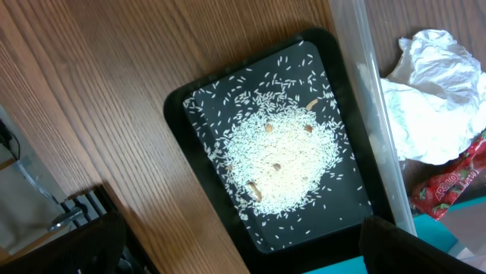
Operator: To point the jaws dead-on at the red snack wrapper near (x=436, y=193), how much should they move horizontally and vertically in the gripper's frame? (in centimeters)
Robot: 21.9 centimeters to the right / 11.1 centimeters down
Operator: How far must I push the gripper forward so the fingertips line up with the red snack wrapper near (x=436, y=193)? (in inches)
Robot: 6.0 inches
